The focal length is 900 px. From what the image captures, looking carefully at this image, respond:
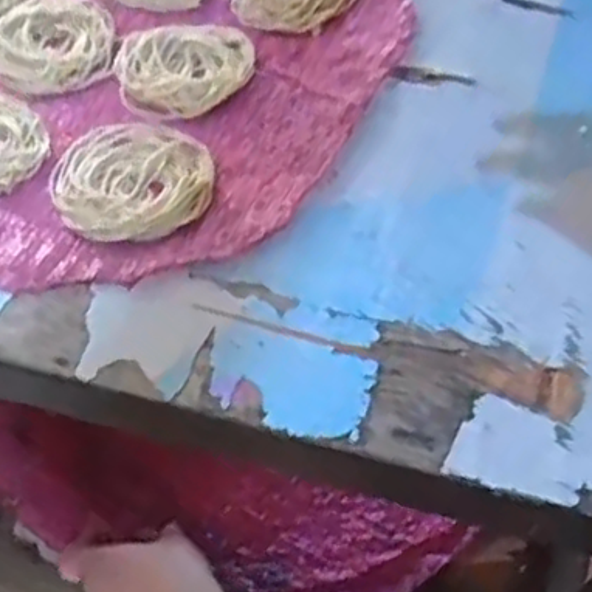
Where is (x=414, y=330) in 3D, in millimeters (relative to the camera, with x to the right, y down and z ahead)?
(53, 17, 417)

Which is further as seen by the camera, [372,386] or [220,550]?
[220,550]

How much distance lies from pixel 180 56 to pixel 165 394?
8.38 inches

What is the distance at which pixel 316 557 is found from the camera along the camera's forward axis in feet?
1.891

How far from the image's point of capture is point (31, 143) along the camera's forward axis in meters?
0.478

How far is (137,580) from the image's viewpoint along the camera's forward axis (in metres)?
0.500

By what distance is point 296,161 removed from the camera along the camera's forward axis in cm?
47.7

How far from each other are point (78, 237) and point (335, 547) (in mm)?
270

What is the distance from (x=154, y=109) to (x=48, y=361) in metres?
0.163

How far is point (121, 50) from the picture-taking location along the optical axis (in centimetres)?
52.1

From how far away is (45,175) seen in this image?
18.43 inches

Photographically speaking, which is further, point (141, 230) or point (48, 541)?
point (48, 541)

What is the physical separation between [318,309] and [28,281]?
0.138m

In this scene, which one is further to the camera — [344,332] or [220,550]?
[220,550]

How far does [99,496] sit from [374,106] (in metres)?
0.310

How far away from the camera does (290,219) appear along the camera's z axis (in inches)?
17.93

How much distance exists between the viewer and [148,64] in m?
0.511

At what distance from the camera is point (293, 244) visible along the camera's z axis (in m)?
0.448

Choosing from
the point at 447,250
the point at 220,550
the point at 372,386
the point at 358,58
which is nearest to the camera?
the point at 372,386

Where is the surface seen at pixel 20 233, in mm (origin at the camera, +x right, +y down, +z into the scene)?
(-136, -30, 447)

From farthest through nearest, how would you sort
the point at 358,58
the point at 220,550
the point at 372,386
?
the point at 220,550, the point at 358,58, the point at 372,386

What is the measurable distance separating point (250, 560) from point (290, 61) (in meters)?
0.305

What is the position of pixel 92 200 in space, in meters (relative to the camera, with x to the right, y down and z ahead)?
(-0.101, -0.045, 0.454)
